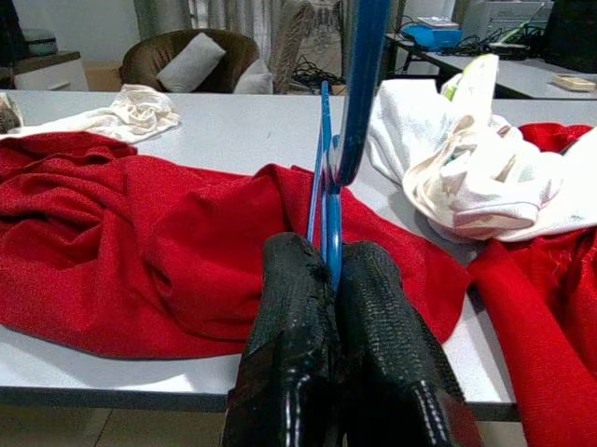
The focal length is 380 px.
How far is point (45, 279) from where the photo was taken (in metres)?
0.238

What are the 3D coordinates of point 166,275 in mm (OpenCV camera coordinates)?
(-70, 30, 201)

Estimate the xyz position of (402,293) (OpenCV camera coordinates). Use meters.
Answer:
(0.021, 0.014, 0.074)

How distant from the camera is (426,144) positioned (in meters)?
0.407

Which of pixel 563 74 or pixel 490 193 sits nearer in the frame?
pixel 490 193

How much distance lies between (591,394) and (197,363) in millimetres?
208

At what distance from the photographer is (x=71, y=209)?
26.7 cm

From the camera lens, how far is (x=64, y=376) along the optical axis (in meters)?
0.211

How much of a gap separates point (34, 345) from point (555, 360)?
29.9cm

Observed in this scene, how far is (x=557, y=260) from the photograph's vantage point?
0.908 feet

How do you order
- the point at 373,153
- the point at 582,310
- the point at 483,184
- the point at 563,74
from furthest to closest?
the point at 563,74 > the point at 373,153 > the point at 483,184 > the point at 582,310

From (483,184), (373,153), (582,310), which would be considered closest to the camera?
(582,310)

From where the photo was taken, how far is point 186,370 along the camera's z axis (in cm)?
21.7

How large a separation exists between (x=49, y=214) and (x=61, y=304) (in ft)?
0.246

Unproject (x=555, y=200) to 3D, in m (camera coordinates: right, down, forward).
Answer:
(0.200, -0.015, 0.290)

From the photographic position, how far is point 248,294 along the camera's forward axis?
207mm

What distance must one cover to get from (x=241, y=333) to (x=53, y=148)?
0.293 m

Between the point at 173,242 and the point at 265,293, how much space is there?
156mm

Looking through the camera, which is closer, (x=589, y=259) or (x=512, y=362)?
(x=512, y=362)

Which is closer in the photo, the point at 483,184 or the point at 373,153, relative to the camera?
the point at 483,184

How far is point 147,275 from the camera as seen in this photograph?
9.63 inches

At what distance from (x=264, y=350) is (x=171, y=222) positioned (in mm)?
172

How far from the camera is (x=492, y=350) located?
0.755ft
